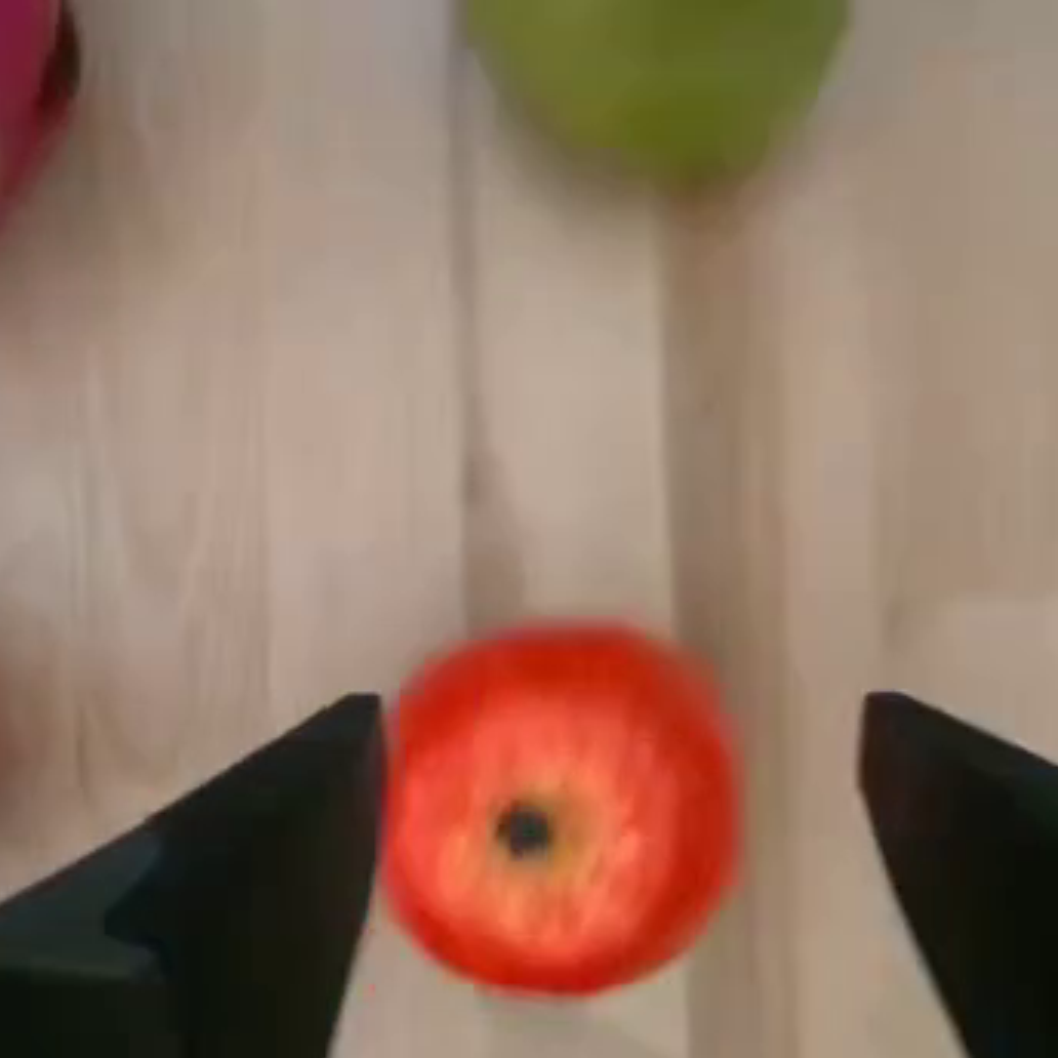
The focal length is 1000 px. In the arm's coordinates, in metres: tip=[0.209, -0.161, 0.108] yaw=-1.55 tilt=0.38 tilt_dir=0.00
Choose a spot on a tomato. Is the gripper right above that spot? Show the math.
Tomato: at (561, 779)
Where the gripper would land: (589, 684)
Error right in the picture ≈ -0.004 m
Error up in the picture ≈ -0.015 m
Picture right, in the arm's axes = (cos(yaw), sin(yaw)) = (cos(-1.55), sin(-1.55)) = (0.021, -1.000)
Picture up, in the arm's axes = (-sin(yaw), cos(yaw)) = (1.000, 0.021)
Move = error right × picture right + error up × picture up = -0.004 × (0.021, -1.000) + (-0.015) × (1.000, 0.021) = (-0.015, 0.004) m
Target = tip + move = (0.209, -0.161) + (-0.015, 0.004) = (0.194, -0.157) m
Distance to move = √((-0.015)² + 0.004²) = 0.016 m
Lined up (within 0.02 m)? 0.016 < 0.02, so yes
